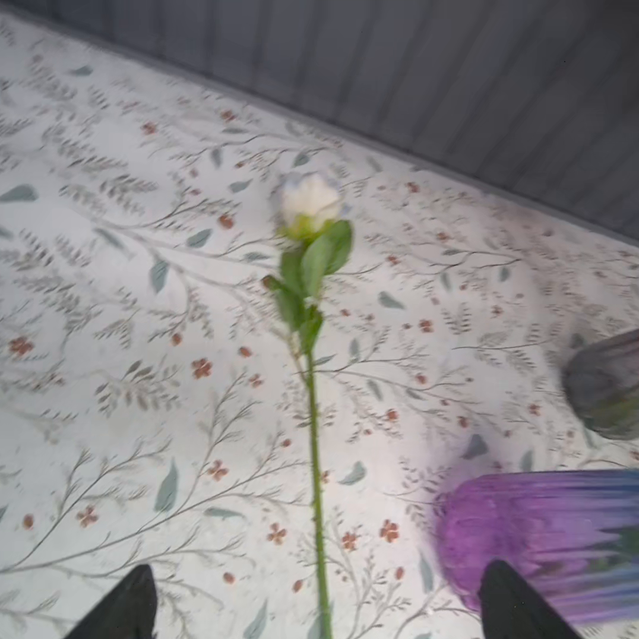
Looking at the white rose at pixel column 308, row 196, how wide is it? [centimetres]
I'd say 5.9 centimetres.
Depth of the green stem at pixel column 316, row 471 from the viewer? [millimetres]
Roughly 325 millimetres from the viewpoint.
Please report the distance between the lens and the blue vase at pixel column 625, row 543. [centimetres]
The depth is 20.6 centimetres.
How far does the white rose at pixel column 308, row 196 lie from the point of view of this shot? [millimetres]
Around 374 millimetres.
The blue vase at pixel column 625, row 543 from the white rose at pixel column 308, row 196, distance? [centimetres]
33.0 centimetres
